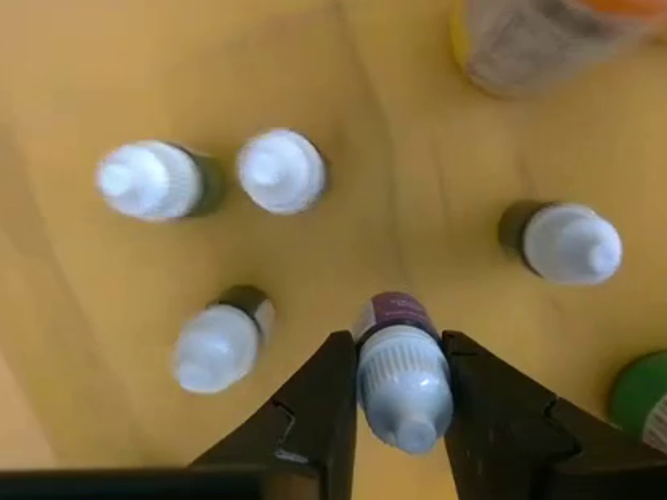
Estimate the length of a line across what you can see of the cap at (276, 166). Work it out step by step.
True size ≈ 1.8 cm
Edge pixels: (250, 140), (312, 202)
Size in pixels = sqrt((312 - 250)^2 + (202 - 140)^2) = 88 px
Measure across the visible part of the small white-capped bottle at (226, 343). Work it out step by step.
True size ≈ 1.7 cm
Edge pixels: (201, 313), (250, 371)
Size in pixels = sqrt((250 - 201)^2 + (371 - 313)^2) = 76 px
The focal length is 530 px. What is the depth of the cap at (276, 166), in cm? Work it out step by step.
Distance from the camera = focal length * true size / size in pixels = 530 * 1.8 / 88 = 10.8 cm
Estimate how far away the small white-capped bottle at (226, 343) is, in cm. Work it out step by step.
Distance from the camera = focal length * true size / size in pixels = 530 * 1.7 / 76 = 11.9 cm
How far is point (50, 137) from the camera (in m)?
0.146
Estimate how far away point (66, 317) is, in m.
0.155
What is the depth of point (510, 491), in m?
0.073
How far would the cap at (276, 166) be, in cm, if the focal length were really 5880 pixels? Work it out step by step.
Distance from the camera = focal length * true size / size in pixels = 5880 * 1.8 / 88 = 120.3 cm
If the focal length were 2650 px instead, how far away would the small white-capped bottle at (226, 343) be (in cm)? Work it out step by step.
Distance from the camera = focal length * true size / size in pixels = 2650 * 1.7 / 76 = 59.3 cm
